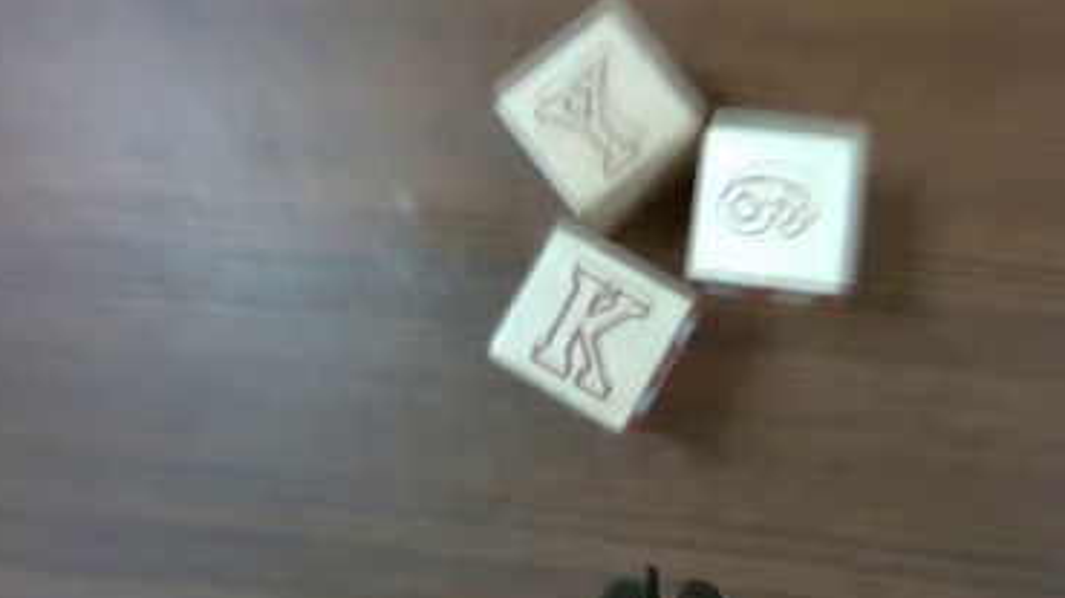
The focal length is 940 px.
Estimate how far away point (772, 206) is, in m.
0.18
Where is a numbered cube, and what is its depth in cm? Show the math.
Position in the image: (598, 99)
Opposite edges: (539, 165), (671, 63)
Span in the image = √((671 − 539)² + (165 − 63)²) = 167 px
Actual span ≈ 3.3 cm
Distance from the camera = focal length × actual span ÷ span in the image = 940 × 3.3 ÷ 167 = 18.6 cm
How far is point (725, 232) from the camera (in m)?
0.18
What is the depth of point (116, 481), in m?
0.22
